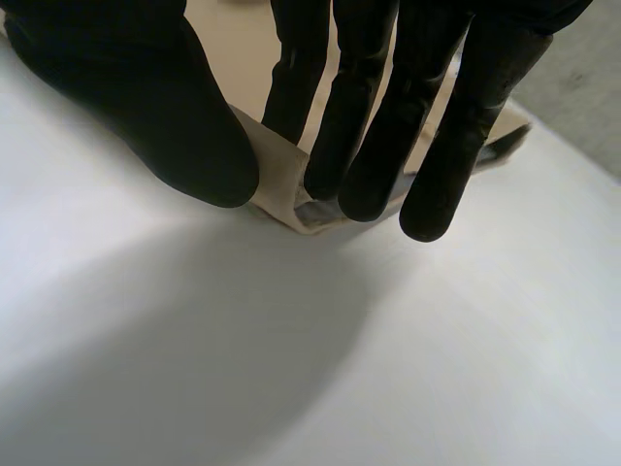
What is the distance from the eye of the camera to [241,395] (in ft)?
0.408

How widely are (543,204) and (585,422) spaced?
0.745 feet

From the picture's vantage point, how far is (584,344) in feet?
0.752

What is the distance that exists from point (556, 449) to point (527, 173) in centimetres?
30.8

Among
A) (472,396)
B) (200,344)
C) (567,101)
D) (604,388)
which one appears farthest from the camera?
(567,101)

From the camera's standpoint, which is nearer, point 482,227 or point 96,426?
point 96,426

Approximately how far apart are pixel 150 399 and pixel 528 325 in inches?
7.96

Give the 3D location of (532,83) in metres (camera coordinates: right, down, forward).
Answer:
(0.367, -0.238, 0.617)

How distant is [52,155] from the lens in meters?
0.154

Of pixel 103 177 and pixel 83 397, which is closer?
pixel 83 397

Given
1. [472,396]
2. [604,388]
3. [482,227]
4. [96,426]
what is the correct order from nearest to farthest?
[96,426], [472,396], [604,388], [482,227]

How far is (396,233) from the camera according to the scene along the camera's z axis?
0.219 metres

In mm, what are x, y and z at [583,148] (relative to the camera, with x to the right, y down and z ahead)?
(436, -129, 597)

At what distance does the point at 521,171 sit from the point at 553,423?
0.288 metres

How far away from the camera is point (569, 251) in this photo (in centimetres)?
30.9

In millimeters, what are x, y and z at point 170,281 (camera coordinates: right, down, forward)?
(-50, 19, 140)

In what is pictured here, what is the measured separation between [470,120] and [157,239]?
118 millimetres

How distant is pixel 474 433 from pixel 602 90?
2.047ft

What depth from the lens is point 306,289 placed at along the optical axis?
0.163 metres

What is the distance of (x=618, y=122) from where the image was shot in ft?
1.844

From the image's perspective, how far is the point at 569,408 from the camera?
18.7 cm

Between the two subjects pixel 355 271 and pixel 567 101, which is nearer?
pixel 355 271

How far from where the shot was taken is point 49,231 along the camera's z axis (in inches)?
5.25
